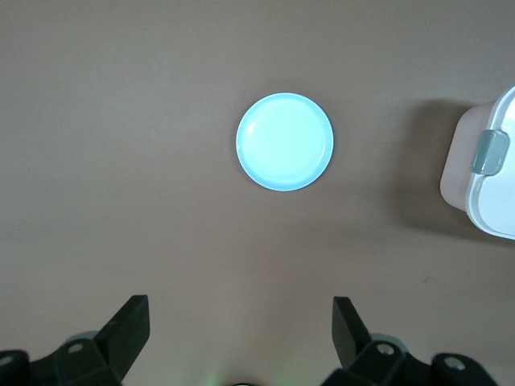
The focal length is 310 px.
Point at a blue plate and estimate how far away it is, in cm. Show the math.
Location: (285, 140)
Opposite edges: (284, 93), (284, 190)
Apparent span = 190 - 93 = 97 px
True span ~ 18.5 cm
Distance = focal length * true span / apparent span = 310 * 18.5 / 97 = 59.1 cm
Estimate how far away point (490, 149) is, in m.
0.449
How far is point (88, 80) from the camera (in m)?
0.611
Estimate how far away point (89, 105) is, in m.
0.619
